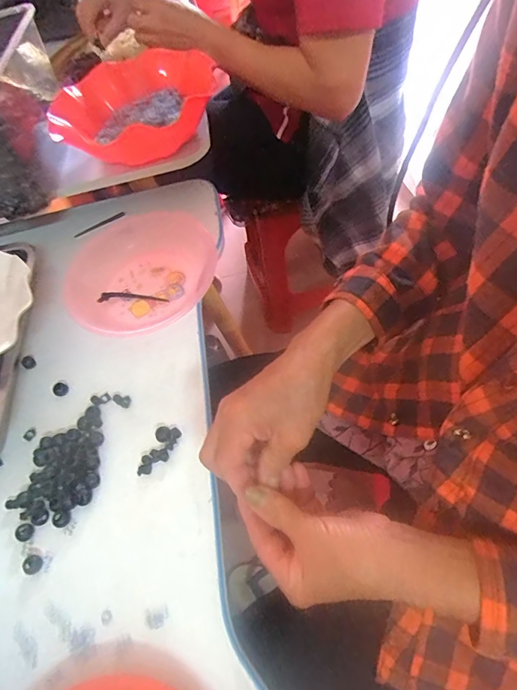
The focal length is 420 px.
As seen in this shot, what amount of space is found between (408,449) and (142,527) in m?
0.252

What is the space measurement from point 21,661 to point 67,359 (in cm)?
29.3

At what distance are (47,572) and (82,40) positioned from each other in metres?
1.018

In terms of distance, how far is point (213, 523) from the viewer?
1.249ft

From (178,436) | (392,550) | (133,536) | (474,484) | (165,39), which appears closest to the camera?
(392,550)

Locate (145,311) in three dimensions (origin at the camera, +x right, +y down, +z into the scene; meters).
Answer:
(-0.140, -0.041, 0.517)

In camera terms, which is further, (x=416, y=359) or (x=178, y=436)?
(x=178, y=436)

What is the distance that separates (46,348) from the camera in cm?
51.2

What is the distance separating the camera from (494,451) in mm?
299

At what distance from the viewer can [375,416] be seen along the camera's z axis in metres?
0.433

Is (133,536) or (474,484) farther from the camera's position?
(133,536)

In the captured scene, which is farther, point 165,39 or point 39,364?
point 165,39

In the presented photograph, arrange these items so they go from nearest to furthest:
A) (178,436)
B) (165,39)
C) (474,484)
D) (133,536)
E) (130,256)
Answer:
(474,484) < (133,536) < (178,436) < (130,256) < (165,39)

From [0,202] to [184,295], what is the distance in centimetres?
27.0

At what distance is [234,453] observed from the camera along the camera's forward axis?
309mm

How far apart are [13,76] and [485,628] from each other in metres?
0.901

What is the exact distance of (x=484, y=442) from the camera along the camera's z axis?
0.303 m

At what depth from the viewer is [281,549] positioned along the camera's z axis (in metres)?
0.317

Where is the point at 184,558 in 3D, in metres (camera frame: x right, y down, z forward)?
(-0.065, 0.188, 0.369)

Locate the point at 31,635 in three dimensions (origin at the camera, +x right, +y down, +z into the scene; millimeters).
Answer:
(-192, 245, 353)

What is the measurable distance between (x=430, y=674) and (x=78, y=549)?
0.329 metres

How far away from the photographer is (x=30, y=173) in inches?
22.15

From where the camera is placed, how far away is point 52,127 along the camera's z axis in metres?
0.523
